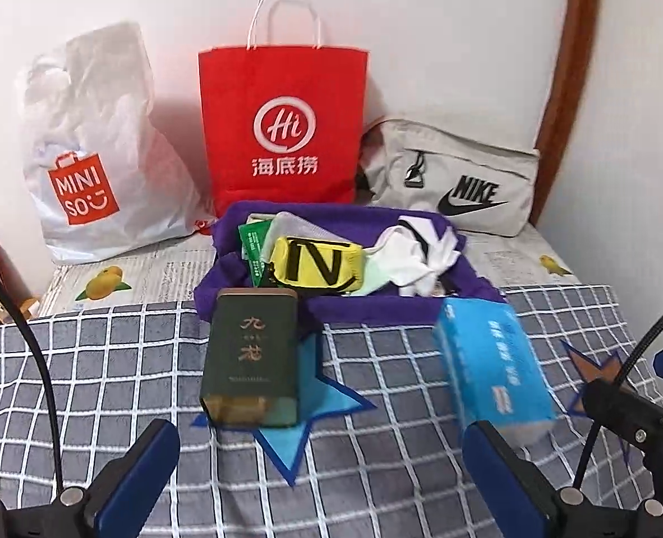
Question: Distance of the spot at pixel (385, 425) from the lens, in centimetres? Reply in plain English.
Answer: The spot at pixel (385, 425) has a depth from the camera of 29.2 cm.

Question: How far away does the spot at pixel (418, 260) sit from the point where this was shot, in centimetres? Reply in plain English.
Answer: The z-distance from the camera to the spot at pixel (418, 260) is 39.6 cm.

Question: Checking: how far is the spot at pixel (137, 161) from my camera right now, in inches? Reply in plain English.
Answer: Along the camera's viewing axis, the spot at pixel (137, 161) is 14.0 in out.

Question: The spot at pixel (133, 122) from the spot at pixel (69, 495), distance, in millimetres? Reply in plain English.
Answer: The Euclidean distance from the spot at pixel (133, 122) to the spot at pixel (69, 495) measures 400 mm.

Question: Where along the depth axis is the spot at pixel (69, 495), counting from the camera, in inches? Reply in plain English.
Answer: The distance between the lens and the spot at pixel (69, 495) is 2.1 in.

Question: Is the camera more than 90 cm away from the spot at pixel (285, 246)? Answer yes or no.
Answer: No

